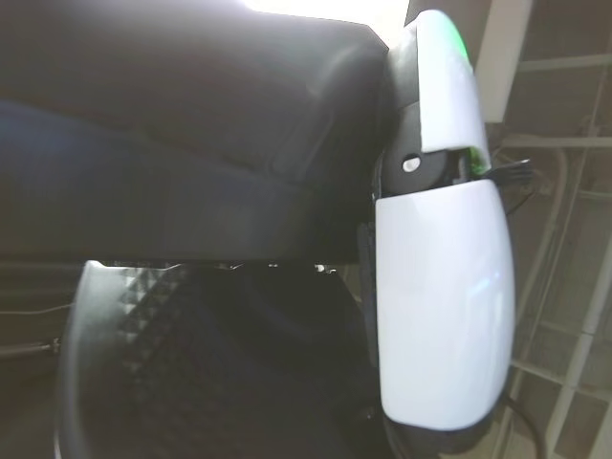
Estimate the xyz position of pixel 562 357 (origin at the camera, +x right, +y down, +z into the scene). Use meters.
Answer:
(1.461, 0.620, 1.841)

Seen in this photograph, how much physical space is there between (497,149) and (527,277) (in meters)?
0.766

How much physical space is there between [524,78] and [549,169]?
0.494 m

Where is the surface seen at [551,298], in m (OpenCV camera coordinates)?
(1.379, 0.271, 1.834)

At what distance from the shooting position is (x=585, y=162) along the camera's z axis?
162.4 centimetres

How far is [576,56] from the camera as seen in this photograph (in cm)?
151.3

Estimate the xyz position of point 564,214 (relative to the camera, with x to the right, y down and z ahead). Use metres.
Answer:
(1.374, -0.209, 1.724)

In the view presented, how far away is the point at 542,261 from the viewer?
181.4 centimetres

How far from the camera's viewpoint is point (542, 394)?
6.199 ft

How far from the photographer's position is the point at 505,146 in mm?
1720

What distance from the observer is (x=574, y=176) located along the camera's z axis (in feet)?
5.441

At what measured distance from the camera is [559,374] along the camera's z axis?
1851mm

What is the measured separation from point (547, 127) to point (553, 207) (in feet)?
1.401

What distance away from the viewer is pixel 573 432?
1.808 metres

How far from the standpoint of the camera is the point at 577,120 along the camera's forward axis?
1582 millimetres
